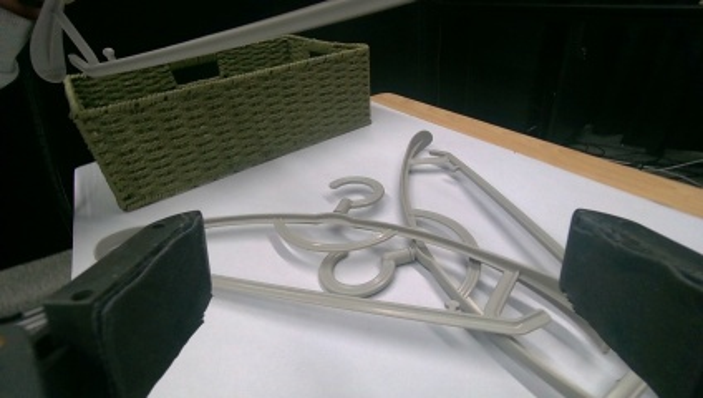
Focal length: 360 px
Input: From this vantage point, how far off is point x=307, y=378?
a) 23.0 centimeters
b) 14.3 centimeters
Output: a
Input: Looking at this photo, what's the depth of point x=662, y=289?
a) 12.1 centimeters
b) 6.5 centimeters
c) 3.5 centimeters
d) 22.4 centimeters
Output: b
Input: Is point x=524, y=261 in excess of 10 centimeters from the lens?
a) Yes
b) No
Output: a
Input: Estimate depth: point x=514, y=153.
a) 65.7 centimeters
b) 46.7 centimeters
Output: b
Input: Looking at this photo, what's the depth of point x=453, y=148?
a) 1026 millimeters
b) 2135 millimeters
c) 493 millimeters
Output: c
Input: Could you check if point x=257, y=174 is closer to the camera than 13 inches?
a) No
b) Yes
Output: a
